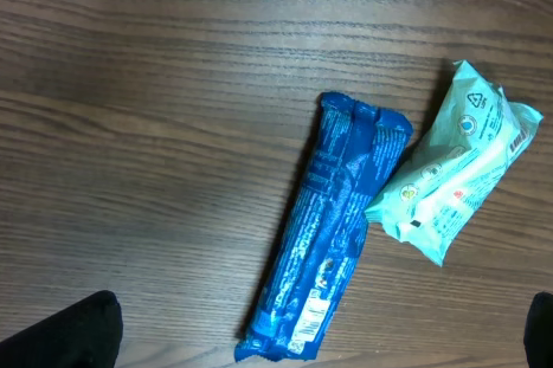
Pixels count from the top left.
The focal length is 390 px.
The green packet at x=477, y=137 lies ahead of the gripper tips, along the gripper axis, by 15 cm.
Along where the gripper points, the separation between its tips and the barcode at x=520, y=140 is 16 cm.
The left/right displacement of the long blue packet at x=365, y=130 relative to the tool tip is 3 cm to the right.
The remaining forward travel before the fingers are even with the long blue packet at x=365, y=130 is 15 cm.
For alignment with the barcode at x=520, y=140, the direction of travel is right.
